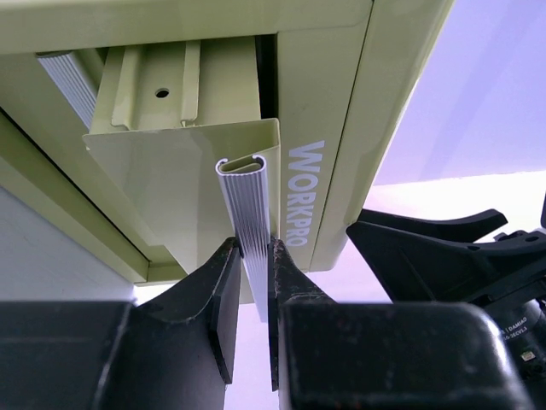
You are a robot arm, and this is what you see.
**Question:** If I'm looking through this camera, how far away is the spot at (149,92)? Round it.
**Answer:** 10 centimetres

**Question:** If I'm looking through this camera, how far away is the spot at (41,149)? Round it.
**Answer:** 18 centimetres

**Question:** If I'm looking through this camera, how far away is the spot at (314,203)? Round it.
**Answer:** 21 centimetres

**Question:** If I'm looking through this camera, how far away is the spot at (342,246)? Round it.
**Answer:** 28 centimetres

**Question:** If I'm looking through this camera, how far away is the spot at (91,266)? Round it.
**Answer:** 26 centimetres

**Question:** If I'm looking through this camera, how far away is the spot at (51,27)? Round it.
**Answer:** 10 centimetres

